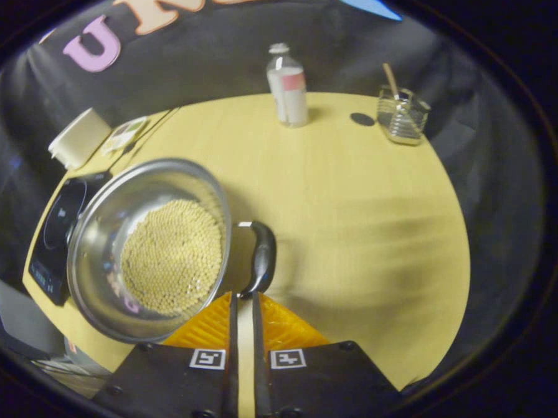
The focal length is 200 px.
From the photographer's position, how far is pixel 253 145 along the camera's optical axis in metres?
0.342

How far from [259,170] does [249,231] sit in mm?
116

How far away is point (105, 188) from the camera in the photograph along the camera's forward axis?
0.214 m

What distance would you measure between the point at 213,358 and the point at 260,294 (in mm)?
79

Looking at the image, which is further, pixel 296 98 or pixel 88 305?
pixel 296 98

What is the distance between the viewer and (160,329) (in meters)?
0.149

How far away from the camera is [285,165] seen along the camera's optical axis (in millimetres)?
308

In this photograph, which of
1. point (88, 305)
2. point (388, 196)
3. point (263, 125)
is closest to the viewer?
point (88, 305)

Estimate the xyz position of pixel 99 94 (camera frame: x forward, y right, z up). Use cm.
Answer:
(34.6, -56.2, 45.5)

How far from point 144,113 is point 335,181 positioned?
650 millimetres

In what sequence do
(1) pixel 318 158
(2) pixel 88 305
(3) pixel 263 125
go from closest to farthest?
1. (2) pixel 88 305
2. (1) pixel 318 158
3. (3) pixel 263 125

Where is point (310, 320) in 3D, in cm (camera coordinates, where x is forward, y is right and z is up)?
(18.5, 4.0, -13.4)

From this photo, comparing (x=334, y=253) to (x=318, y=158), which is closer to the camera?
(x=334, y=253)

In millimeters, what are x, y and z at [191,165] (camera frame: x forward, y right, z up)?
(215, -102, 59)

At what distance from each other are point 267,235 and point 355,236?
0.436ft

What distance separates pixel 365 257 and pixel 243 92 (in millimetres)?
524

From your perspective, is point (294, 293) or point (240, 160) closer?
point (294, 293)

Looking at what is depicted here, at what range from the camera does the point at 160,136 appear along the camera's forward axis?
1.359ft

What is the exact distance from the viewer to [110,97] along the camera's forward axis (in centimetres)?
38.4

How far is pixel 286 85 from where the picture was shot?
10.63 inches

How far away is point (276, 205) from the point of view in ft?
0.883

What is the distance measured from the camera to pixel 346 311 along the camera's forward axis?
186mm

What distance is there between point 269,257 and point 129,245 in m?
0.228
